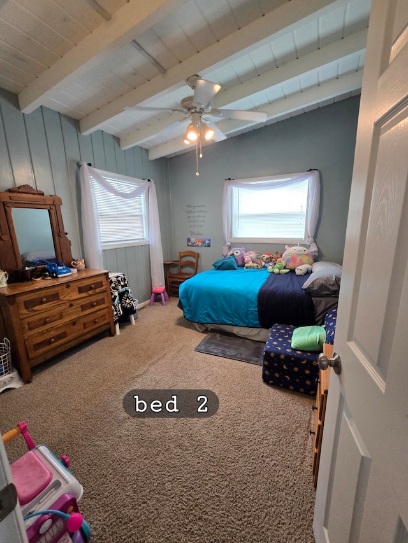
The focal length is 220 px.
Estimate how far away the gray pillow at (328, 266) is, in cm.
294.0
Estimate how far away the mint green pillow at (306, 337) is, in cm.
174.1
